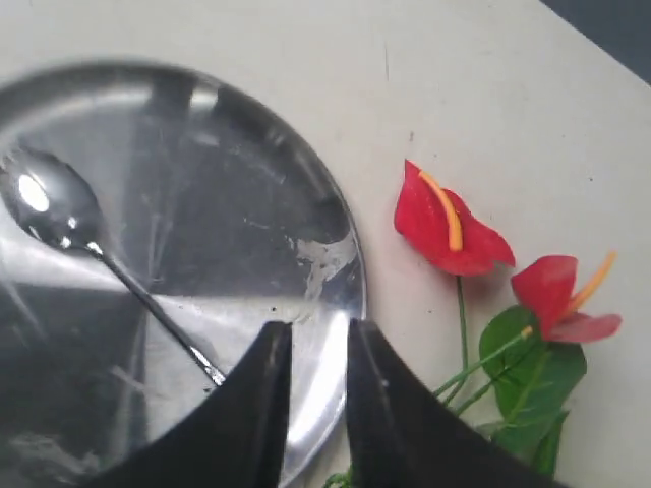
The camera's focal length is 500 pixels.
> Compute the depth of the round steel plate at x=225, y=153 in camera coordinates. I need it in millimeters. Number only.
305
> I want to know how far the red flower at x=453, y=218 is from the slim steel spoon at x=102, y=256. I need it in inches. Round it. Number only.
9
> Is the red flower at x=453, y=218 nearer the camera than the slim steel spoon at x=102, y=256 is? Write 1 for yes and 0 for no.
0
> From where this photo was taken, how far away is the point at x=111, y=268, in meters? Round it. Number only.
0.28
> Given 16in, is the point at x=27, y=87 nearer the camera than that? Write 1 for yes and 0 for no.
1
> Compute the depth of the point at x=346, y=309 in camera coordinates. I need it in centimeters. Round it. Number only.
32
